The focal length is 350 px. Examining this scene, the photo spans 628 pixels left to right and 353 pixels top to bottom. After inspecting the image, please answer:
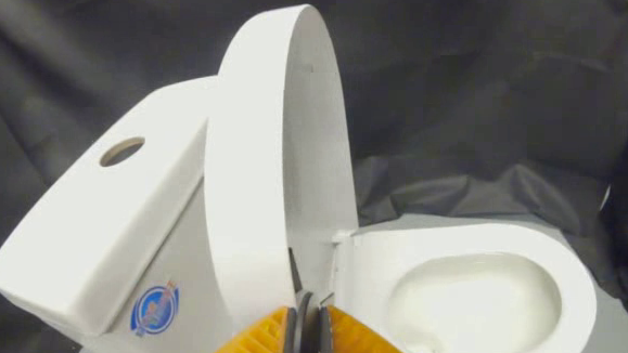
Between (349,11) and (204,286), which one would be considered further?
(349,11)

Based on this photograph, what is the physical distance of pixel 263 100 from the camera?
5.37 inches

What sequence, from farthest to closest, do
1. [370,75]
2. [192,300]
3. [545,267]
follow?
[370,75] → [545,267] → [192,300]

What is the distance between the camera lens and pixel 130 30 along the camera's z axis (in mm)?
708

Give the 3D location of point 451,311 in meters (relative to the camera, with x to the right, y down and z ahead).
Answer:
(0.264, 0.298, 0.587)

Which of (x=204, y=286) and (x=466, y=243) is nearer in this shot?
(x=204, y=286)

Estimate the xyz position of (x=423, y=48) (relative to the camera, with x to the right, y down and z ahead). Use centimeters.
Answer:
(29.2, -39.0, 83.9)

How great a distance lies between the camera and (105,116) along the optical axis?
0.860m

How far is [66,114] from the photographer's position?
82.7 centimetres

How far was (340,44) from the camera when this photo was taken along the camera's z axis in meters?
0.817

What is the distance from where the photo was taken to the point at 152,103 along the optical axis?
1.331ft

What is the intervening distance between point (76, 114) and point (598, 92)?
1518mm

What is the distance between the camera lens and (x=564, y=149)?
34.97 inches

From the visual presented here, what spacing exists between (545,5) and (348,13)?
55.4 centimetres

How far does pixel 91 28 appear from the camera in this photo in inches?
26.59

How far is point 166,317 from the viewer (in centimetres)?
22.3

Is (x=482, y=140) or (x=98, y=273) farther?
(x=482, y=140)

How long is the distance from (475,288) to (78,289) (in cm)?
61.7

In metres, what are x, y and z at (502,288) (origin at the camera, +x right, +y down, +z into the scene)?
(0.344, 0.235, 0.539)

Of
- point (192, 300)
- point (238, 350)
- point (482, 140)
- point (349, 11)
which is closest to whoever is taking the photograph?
point (238, 350)

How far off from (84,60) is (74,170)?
2.256 feet

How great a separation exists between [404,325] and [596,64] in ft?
3.025

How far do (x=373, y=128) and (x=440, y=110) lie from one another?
0.716 feet
